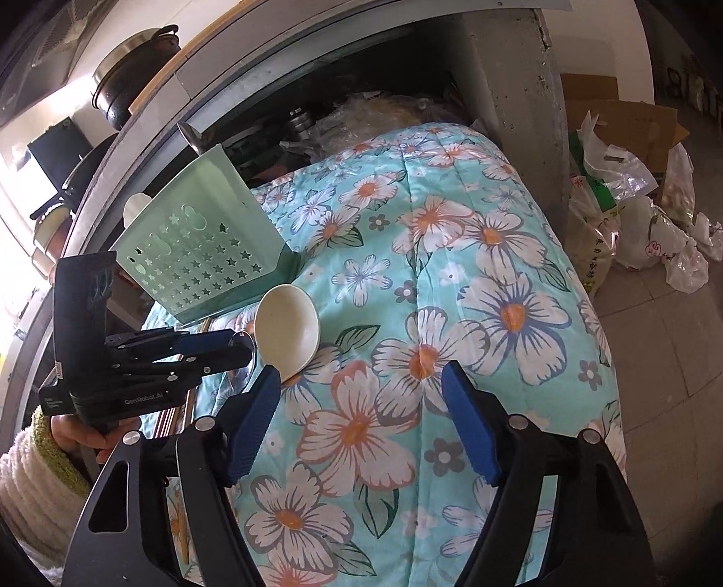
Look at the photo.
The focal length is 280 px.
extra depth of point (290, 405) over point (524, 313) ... 34 millimetres
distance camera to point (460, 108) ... 479 millimetres
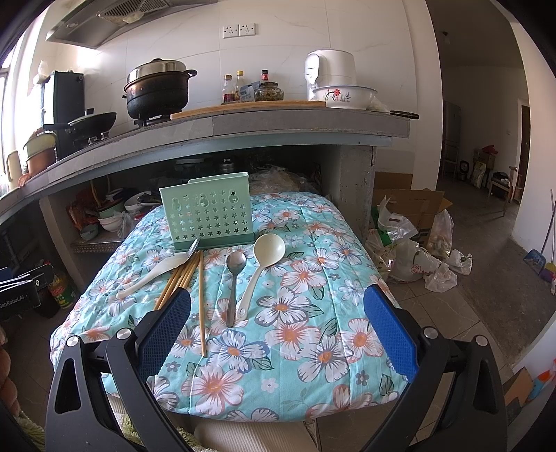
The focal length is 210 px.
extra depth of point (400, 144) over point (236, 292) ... 779 millimetres
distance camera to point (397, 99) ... 962 millimetres
